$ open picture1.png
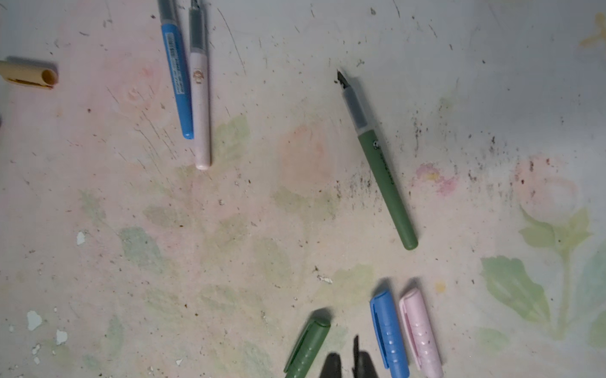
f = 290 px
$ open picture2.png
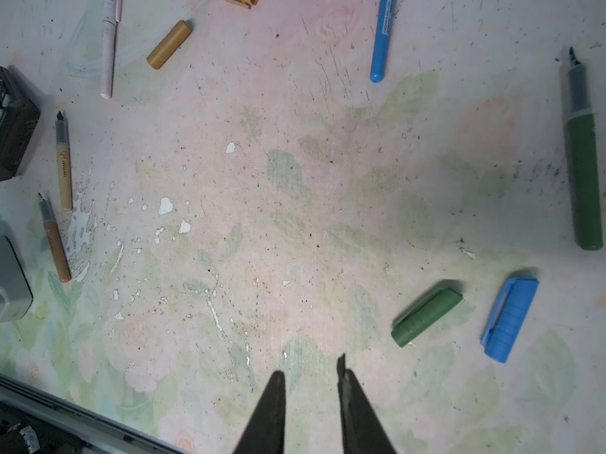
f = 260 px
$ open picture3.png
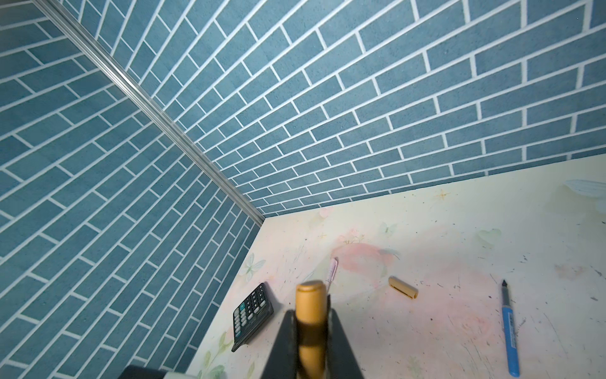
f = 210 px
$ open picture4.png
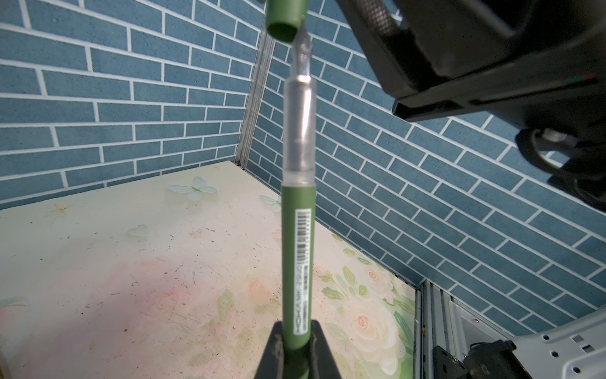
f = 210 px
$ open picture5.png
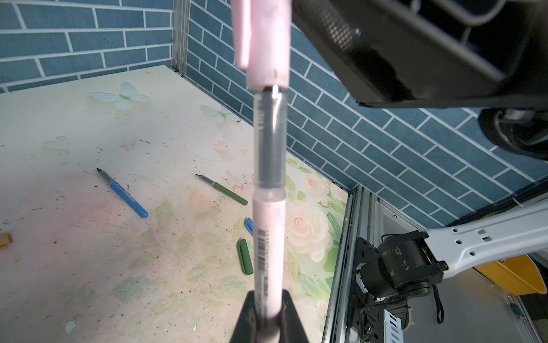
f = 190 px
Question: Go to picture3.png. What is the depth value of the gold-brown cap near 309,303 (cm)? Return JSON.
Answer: {"value_cm": 8.5}

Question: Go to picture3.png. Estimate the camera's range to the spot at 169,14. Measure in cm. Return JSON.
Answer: {"value_cm": 46.7}

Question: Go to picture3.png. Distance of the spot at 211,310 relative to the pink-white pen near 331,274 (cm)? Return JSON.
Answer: {"value_cm": 47.3}

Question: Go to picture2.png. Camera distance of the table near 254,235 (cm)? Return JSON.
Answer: {"value_cm": 25.0}

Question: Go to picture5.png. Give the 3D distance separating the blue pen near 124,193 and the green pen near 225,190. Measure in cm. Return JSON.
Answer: {"value_cm": 17.6}

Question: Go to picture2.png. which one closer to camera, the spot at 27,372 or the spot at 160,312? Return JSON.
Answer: {"value": "spot at 160,312"}

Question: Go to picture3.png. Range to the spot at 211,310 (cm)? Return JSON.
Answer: {"value_cm": 72.8}

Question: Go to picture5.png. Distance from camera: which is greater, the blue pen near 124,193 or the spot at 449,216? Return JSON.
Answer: {"value": "spot at 449,216"}

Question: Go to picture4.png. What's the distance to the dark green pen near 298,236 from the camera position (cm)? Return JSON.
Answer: {"value_cm": 7.1}

